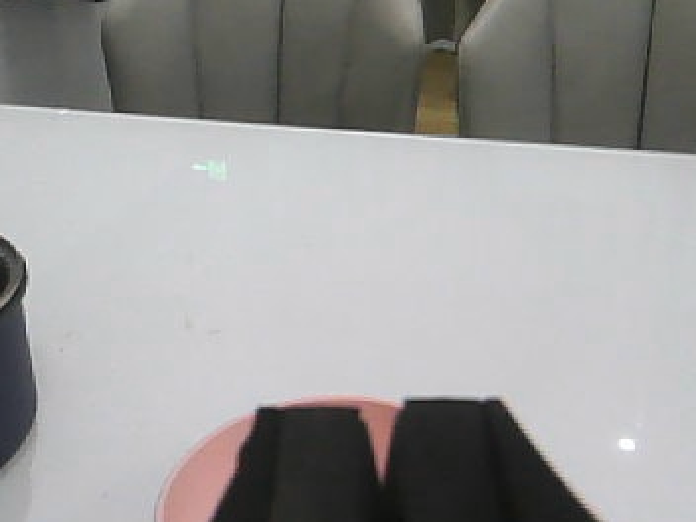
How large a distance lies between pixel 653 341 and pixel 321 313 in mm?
211

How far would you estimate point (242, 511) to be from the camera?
9.5cm

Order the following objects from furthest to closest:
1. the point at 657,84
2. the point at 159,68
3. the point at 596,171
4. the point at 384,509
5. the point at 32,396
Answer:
the point at 159,68
the point at 657,84
the point at 596,171
the point at 32,396
the point at 384,509

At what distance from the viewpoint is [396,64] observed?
1.32m

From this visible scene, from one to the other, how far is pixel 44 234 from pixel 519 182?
396mm

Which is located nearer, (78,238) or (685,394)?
(685,394)

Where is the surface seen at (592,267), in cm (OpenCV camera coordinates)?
(17.4, 0.5, 69.5)

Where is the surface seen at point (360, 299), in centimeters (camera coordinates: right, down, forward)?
(0.9, 2.6, 66.0)

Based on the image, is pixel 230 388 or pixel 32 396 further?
pixel 230 388

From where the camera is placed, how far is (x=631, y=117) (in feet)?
4.37

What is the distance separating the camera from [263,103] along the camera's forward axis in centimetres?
149.9

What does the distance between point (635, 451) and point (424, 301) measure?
19.0cm

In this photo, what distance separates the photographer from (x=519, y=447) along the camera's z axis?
0.11 m

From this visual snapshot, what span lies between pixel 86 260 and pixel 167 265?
6.3 centimetres

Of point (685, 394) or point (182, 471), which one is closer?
point (182, 471)

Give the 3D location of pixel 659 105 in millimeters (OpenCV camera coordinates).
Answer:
(422, -211, 1311)

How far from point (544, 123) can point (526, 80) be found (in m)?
0.07

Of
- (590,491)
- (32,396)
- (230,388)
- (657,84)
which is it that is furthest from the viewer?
(657,84)

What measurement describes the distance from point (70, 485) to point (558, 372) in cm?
27.8

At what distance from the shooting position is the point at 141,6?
4.627 ft

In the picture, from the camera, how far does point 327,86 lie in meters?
1.44

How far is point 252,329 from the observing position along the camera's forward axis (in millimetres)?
627

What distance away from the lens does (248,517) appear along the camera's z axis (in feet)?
0.31
